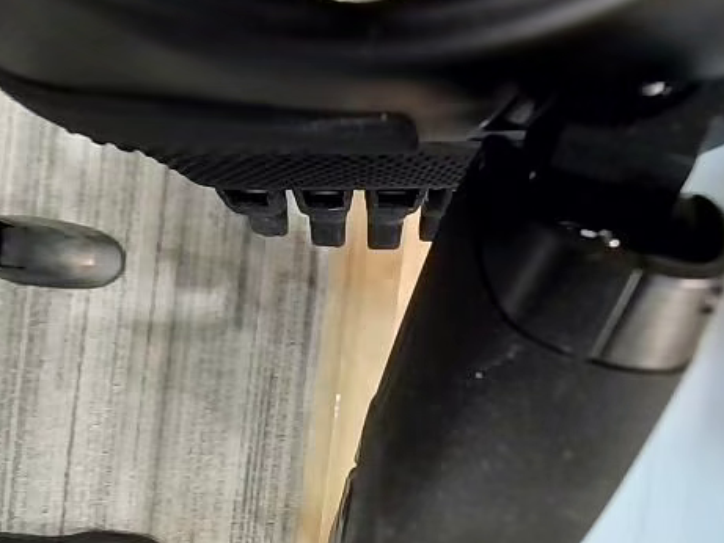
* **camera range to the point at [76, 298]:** 50.0 cm
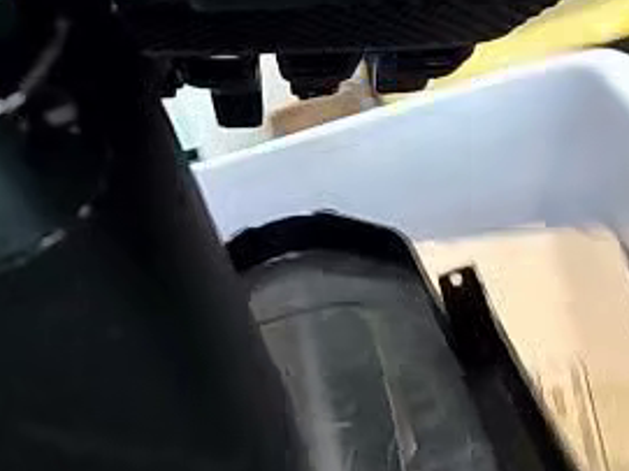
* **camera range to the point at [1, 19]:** 5.7 cm
